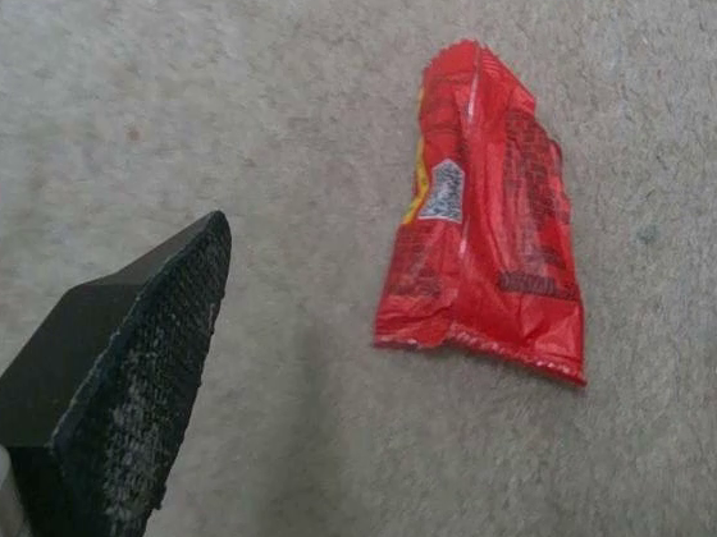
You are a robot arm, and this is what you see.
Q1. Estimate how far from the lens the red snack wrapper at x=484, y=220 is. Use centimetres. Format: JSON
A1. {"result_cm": 15.9}

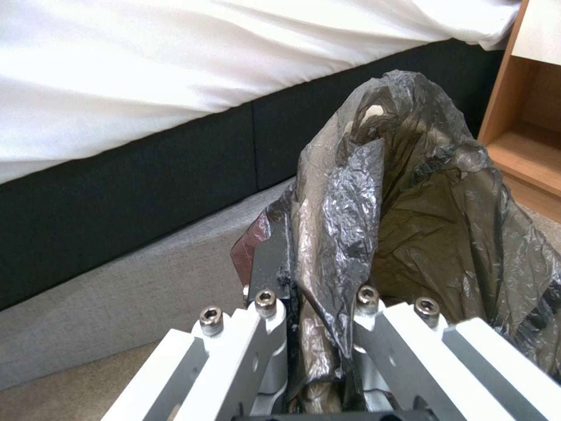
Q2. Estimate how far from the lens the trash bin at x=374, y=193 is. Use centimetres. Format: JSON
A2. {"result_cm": 12.4}

